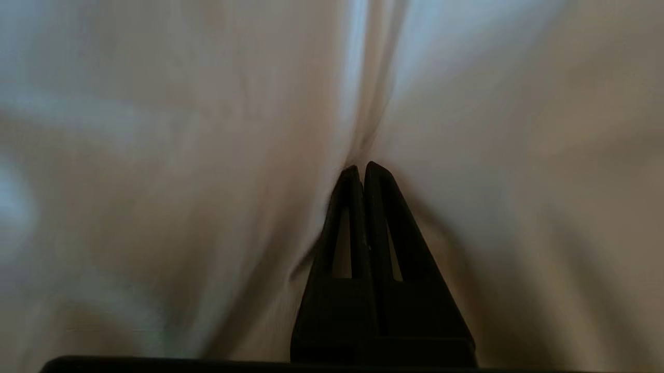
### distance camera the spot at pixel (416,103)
The depth is 13.0 cm.

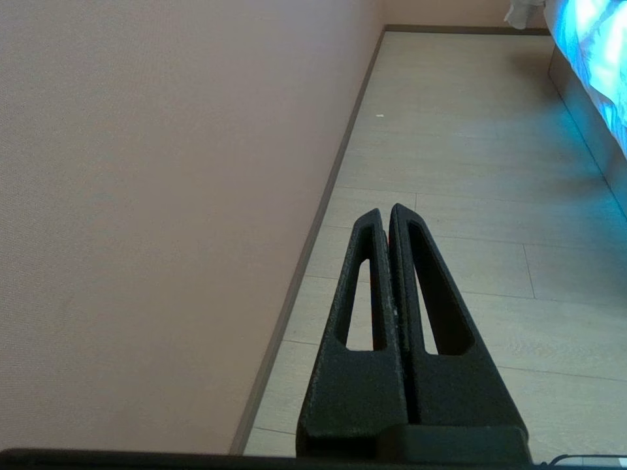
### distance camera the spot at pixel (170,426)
The depth is 53.2 cm.

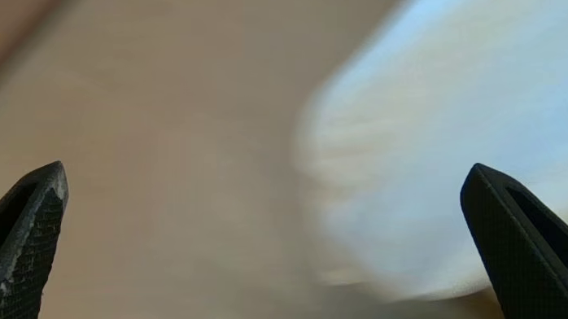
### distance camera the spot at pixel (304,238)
The depth is 88.1 cm.

